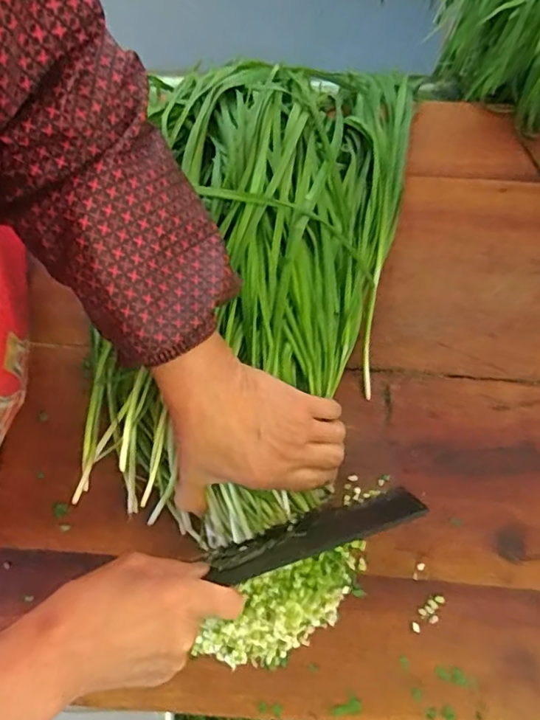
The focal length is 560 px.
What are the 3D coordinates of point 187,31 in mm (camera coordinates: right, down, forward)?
(-176, -695, 1187)

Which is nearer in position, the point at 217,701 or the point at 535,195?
the point at 217,701

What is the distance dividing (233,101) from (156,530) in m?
0.353

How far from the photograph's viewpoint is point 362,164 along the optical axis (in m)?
0.479

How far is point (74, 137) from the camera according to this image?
0.295m

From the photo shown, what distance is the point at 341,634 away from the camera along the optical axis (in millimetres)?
437

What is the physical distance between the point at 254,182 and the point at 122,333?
6.68 inches

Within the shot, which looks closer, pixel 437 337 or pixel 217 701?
pixel 217 701

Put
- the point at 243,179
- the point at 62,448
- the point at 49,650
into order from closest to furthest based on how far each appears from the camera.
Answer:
the point at 49,650
the point at 243,179
the point at 62,448

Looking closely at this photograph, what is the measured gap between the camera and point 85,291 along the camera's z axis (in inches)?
12.48

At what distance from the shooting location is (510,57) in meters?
0.472

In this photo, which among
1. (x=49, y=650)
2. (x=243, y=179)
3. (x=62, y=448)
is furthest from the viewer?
(x=62, y=448)

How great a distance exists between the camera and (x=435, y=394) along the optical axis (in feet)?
1.579

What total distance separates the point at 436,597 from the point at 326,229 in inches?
11.85

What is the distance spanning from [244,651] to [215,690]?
39 mm

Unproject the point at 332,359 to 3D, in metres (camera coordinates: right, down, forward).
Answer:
(0.050, 0.000, 0.448)

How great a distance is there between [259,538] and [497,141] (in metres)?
0.406

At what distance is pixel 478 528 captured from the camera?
1.487 ft

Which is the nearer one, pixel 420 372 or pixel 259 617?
pixel 259 617

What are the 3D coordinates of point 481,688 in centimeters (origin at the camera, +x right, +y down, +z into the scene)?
(15.9, 24.8, 42.3)

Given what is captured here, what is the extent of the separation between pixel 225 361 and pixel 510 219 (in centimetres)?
29.5

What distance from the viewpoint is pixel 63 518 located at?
455mm

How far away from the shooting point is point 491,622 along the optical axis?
0.435 metres
